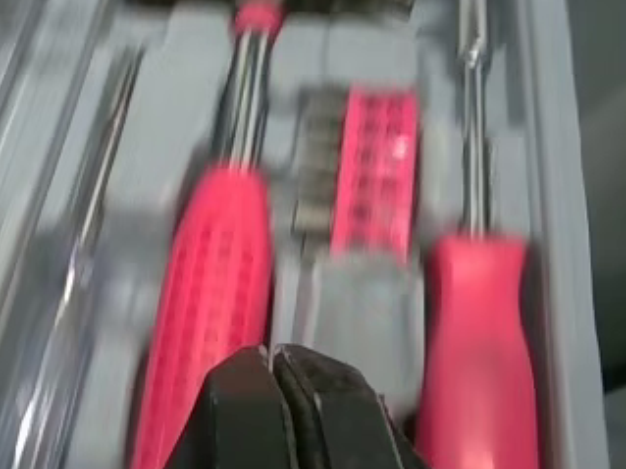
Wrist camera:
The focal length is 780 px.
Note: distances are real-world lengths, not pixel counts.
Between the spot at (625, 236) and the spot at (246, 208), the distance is 10 inches.
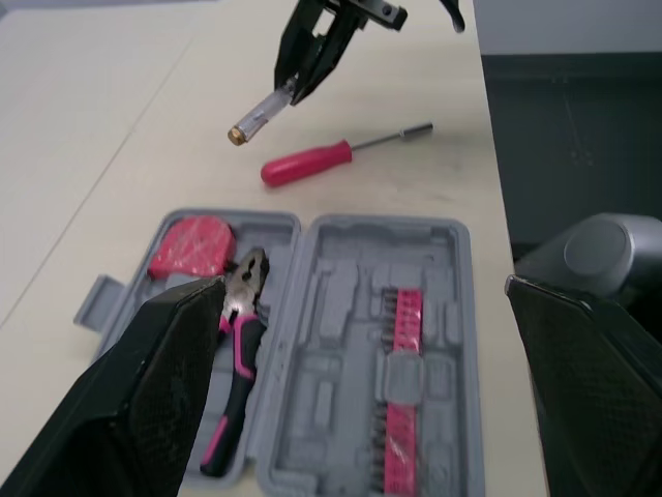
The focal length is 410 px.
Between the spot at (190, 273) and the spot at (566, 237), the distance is 14 inches.
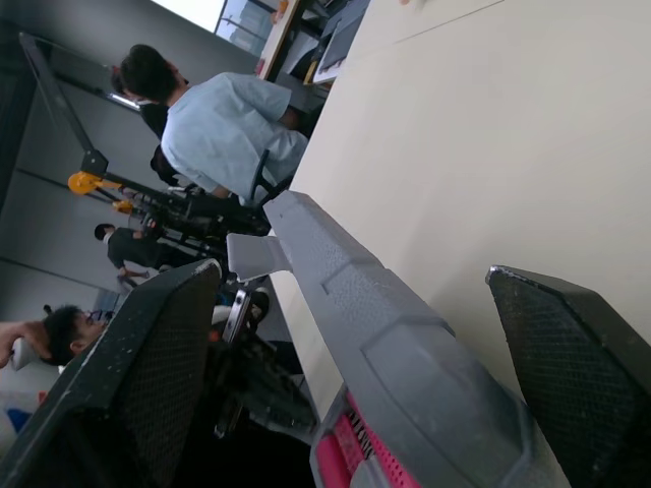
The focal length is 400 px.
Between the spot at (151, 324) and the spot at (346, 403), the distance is 9 inches.
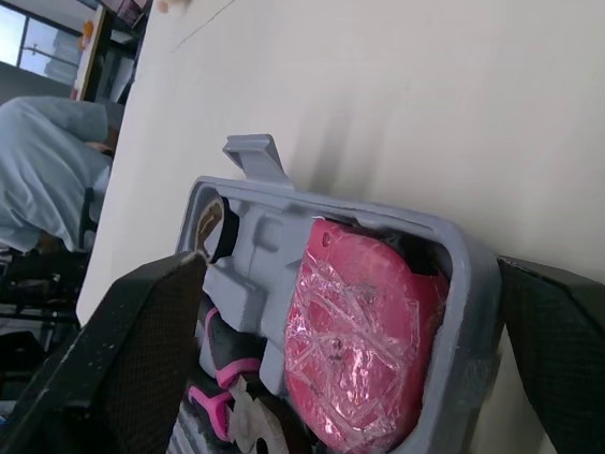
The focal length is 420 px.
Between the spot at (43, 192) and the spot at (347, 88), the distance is 45 inches.
